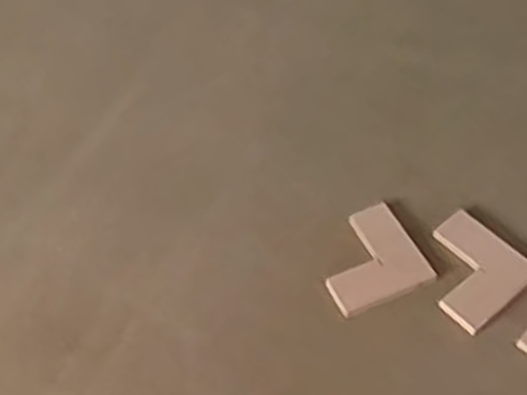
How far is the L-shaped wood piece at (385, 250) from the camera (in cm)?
75.9
